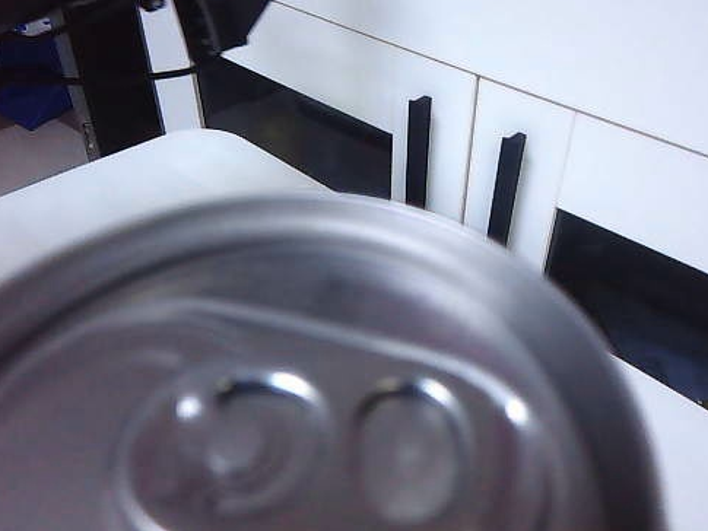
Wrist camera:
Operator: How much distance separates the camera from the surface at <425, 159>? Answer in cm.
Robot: Around 48.0 cm.
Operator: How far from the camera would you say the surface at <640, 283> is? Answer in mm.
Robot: 411 mm.
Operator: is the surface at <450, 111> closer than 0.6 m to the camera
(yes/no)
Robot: yes
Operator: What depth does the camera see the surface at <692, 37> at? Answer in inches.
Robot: Somewhere near 12.4 in.
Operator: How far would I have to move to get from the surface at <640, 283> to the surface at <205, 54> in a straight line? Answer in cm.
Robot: Straight line: 30.1 cm.
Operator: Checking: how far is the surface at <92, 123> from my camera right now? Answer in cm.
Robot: Maybe 177.5 cm.
